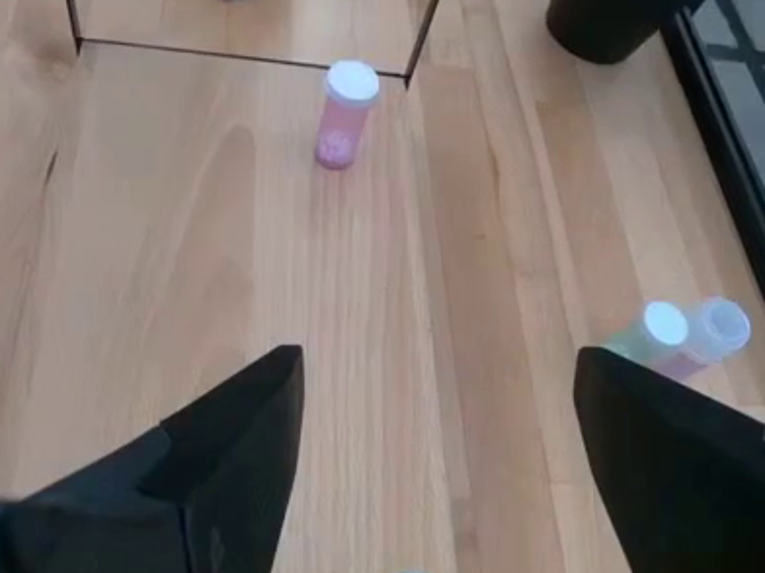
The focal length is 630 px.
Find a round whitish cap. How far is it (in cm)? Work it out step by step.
Pixel: (350, 75)
Edge pixels: (326, 83), (379, 83)
Size in pixels = 379 - 326 = 53 px
Actual size: about 2.7 cm
Distance = focal length * actual size / size in pixels = 630 * 2.7 / 53 = 32.1 cm
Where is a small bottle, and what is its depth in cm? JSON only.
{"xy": [719, 336], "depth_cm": 35.5}
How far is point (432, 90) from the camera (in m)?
0.48
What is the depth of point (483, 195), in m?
0.44
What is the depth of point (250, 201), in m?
0.34
